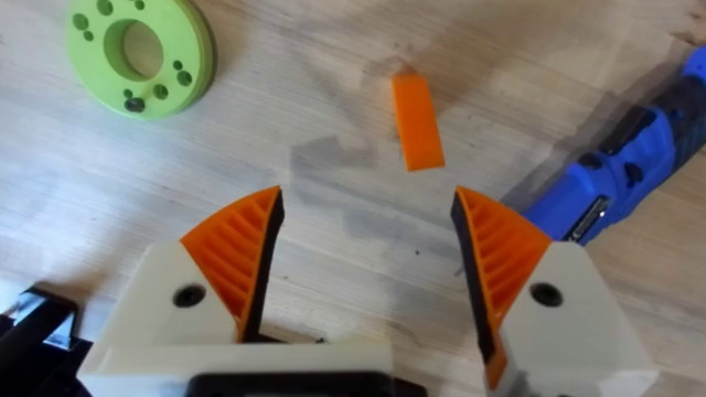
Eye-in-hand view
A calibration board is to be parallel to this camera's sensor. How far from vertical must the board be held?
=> ~68 degrees
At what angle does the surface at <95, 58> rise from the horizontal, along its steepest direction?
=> ~2 degrees
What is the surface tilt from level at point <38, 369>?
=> ~57 degrees
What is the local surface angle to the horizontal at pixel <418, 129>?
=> ~46 degrees
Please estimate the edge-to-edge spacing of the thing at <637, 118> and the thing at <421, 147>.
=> ~12 centimeters
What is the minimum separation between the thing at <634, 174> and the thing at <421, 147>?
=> ~13 centimeters
